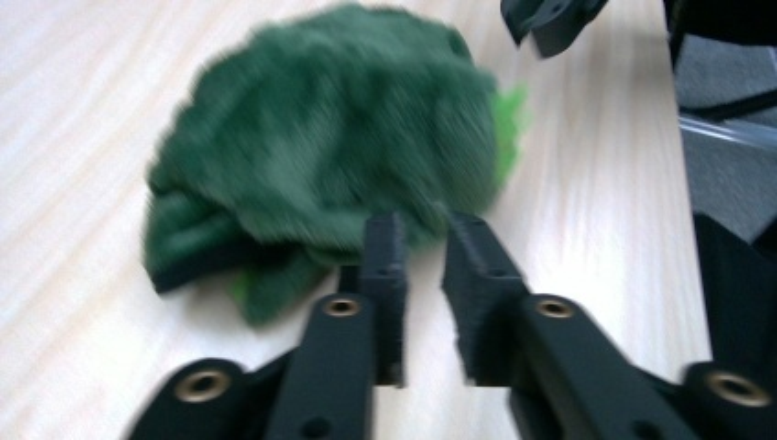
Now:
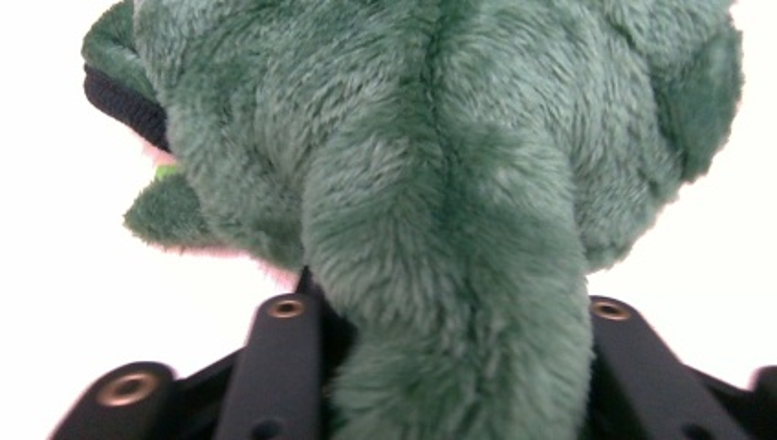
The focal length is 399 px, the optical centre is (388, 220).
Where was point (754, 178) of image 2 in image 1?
[565, 222]
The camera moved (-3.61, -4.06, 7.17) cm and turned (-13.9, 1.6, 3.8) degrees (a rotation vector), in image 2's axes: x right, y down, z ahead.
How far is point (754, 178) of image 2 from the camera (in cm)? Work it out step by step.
Same point in image 1: (565, 222)
Lens distortion: small
With the camera's turn undone = (565, 222) rotated by (13.9, -1.6, -3.8) degrees = (554, 112)
Shift in x = 554 - 754 = -200 px
Pixels from centre = 554 - 388 = 166 px
Depth = (focal length * move right - pixels from centre * move ahead) / shift = (399 * (-3.61) - 166 * 7.17) / (-200) = (-1440.39 - 1190.22) / (-200) = -2630.61 / (-200) = 13.2 cm
